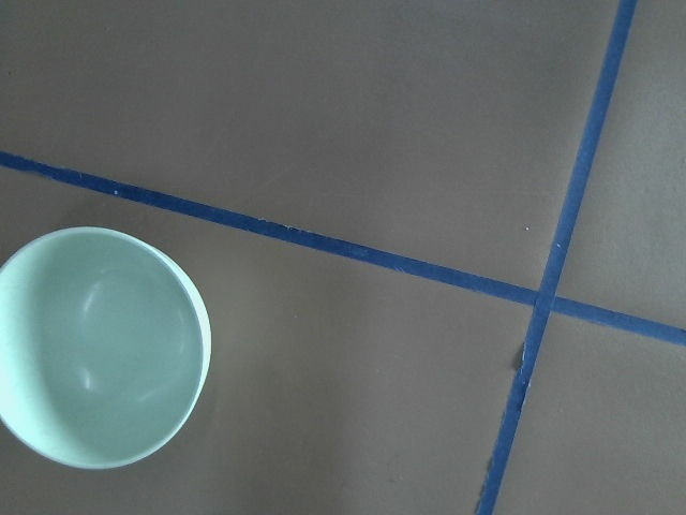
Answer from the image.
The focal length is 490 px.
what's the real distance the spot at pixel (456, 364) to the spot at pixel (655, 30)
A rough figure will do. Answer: 24 cm.
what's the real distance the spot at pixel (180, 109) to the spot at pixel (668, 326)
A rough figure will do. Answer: 34 cm.
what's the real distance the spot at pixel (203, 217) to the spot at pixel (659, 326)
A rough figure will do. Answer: 30 cm.
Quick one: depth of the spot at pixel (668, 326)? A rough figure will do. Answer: 31 cm.
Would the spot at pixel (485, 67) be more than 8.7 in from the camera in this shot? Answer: Yes.
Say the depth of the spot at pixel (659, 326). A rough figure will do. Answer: 31 cm.
